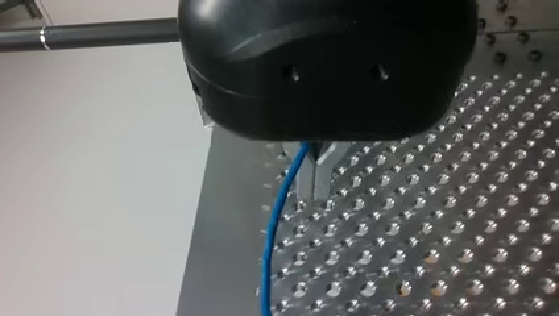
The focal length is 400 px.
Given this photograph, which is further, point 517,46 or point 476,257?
point 517,46

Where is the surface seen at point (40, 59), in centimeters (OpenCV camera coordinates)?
(-28.8, -13.1, 47.5)

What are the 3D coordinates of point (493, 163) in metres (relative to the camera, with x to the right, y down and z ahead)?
(0.150, -0.005, 0.287)

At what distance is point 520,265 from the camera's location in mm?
236

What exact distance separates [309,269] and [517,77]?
257mm

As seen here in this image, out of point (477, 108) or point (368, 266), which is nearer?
point (368, 266)

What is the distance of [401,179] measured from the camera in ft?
0.932

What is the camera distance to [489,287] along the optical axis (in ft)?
0.752

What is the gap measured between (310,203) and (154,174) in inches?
5.31

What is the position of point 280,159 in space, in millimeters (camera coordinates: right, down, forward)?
(-3, -8, 306)

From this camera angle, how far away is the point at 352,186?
284mm

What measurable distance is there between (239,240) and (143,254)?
0.226ft

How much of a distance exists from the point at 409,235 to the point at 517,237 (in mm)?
65

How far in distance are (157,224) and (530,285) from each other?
0.793 feet

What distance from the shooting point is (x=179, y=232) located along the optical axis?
28.4 centimetres

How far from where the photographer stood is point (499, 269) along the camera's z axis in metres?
0.236

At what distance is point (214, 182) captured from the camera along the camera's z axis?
0.979 feet

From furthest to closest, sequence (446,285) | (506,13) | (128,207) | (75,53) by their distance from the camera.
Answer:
(75,53) → (506,13) → (128,207) → (446,285)

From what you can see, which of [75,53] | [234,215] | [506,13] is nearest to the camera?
[234,215]

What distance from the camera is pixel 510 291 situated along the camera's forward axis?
0.227 metres

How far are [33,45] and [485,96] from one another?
0.531 metres

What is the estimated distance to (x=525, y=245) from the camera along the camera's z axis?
24.4 cm

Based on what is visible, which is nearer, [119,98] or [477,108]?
[477,108]
